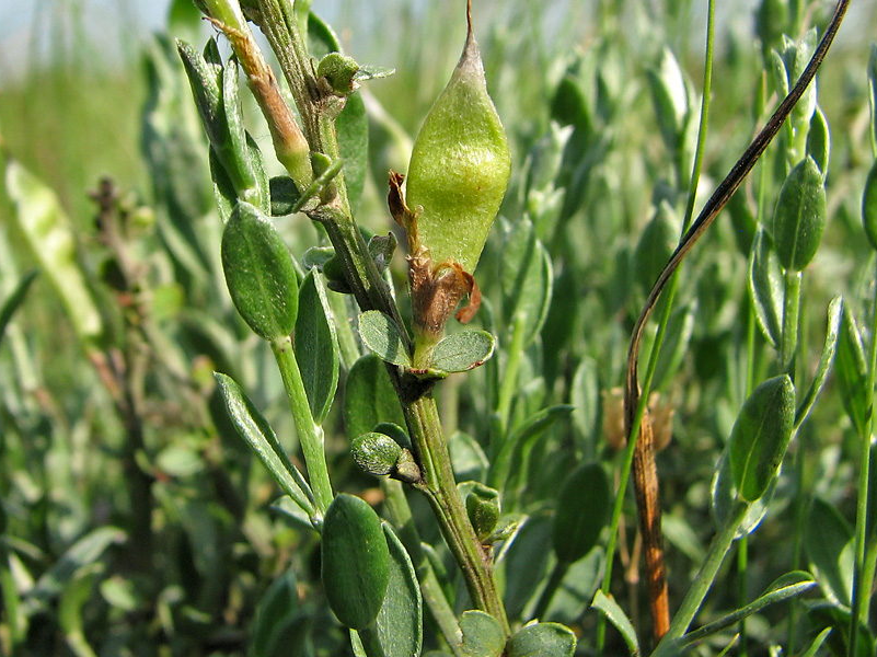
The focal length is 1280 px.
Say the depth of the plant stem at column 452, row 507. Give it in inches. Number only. 4.5
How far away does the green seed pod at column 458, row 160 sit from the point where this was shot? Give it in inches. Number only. 4.3
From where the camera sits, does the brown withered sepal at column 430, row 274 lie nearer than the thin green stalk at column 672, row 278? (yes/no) Yes.
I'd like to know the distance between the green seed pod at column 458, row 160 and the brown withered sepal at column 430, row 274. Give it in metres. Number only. 0.010
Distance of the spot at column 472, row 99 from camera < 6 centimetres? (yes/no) No.
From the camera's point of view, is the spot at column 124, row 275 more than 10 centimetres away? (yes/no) Yes.
